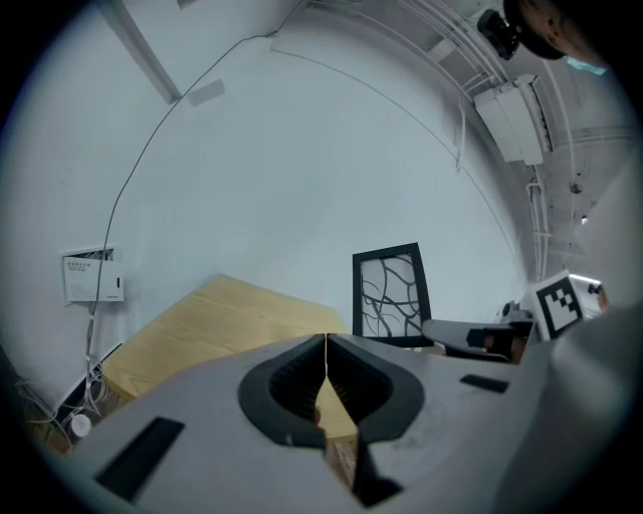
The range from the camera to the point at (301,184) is 0.66 meters.
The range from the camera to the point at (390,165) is 0.76 meters.
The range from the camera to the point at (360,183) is 0.73 meters.
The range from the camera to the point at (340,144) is 0.67 meters.
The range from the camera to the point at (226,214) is 0.60 meters.
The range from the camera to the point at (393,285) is 0.21 meters.
